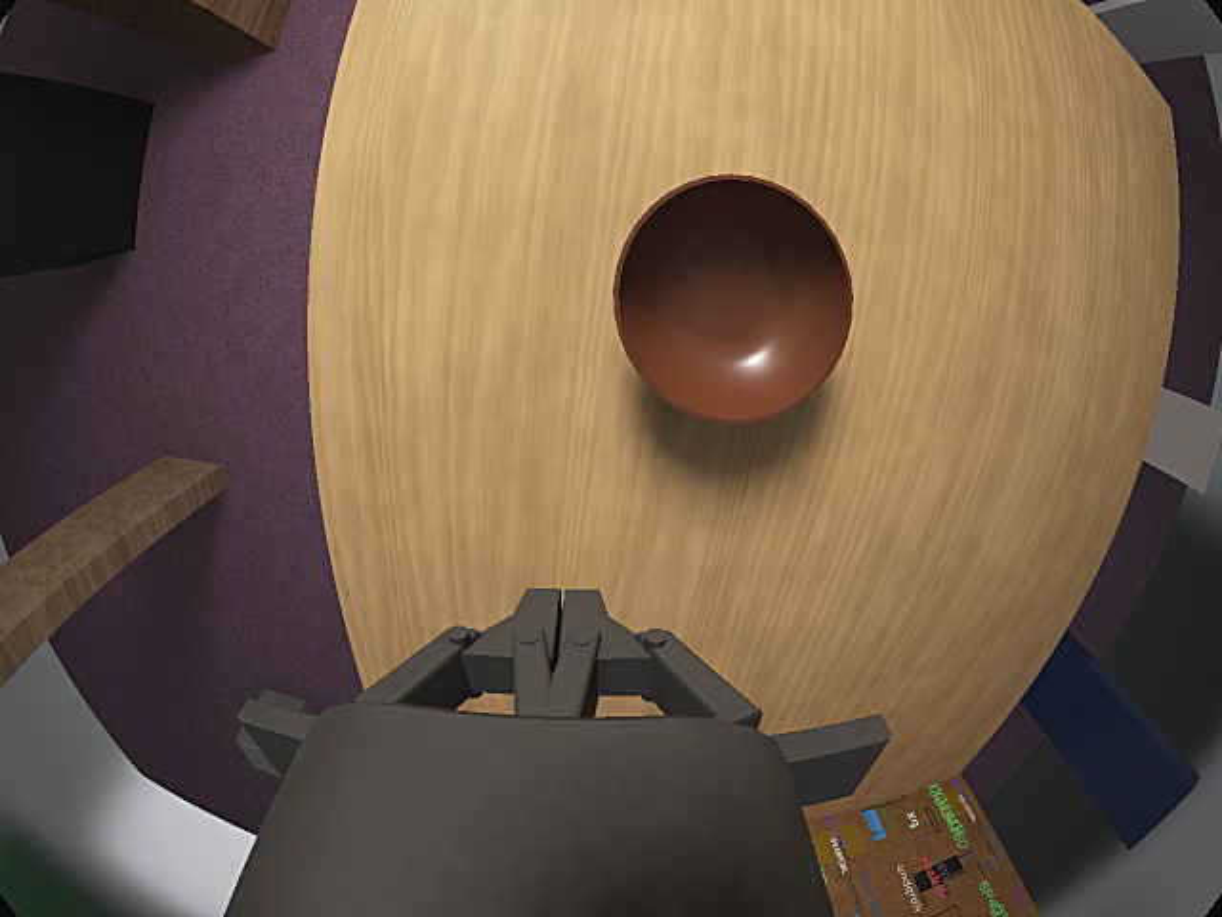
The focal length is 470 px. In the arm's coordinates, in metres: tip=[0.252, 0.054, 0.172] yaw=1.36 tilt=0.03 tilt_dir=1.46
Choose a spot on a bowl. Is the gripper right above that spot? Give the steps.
Bowl: pixel (732, 298)
Spot straight below the gripper: (577, 403)
Gap right in the picture: about 0.099 m
Gap up in the picture: about 0.070 m
Picture right, in the arm's axes = (cos(yaw), sin(yaw)) = (cos(1.36), sin(1.36)) = (0.209, 0.978)
Picture up, in the arm's axes = (-sin(yaw), cos(yaw)) = (-0.978, 0.209)
Move = gap right * picture right + gap up * picture up = 0.099 * (0.209, 0.978) + 0.070 * (-0.978, 0.209) = (-0.048, 0.111) m
Goal = tip + move = (0.252, 0.054) + (-0.048, 0.111) = (0.204, 0.165) m
Length of the move = sqrt((-0.048)^2 + 0.111^2) = 0.121 m
Lined up (within 0.02 m)? 0.121 >= 0.02, so no
